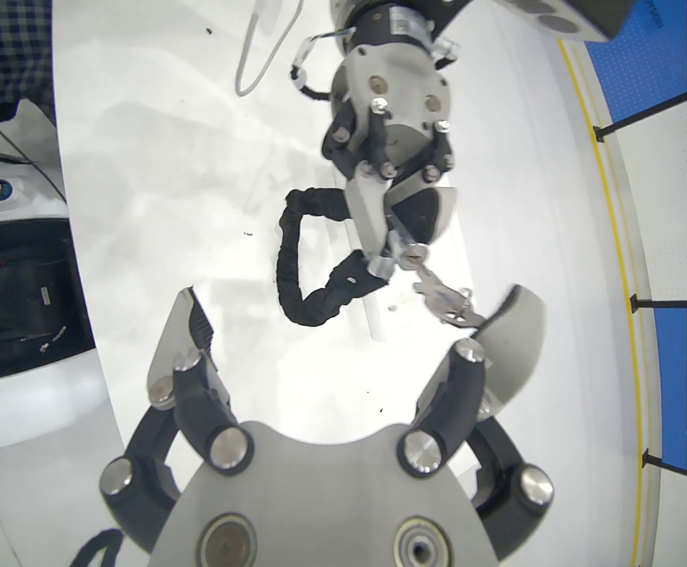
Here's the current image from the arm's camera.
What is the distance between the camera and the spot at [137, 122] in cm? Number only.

32.4

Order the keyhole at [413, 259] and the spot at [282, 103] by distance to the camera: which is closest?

keyhole at [413, 259]

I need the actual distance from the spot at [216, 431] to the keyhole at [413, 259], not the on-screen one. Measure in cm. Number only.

12.1

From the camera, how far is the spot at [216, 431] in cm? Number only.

6.2

